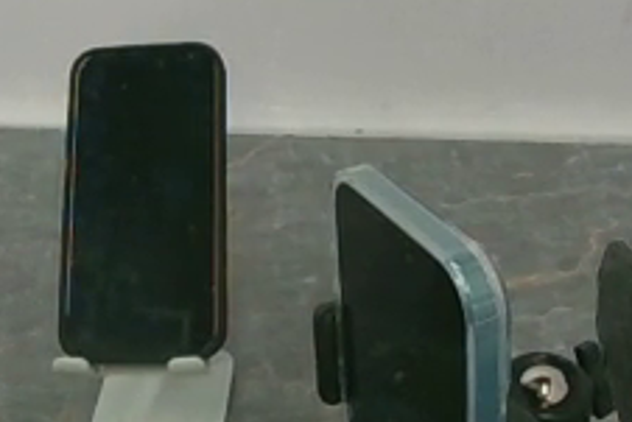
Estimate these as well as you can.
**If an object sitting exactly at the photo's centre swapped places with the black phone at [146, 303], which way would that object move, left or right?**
left

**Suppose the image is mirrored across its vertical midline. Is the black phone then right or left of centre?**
right

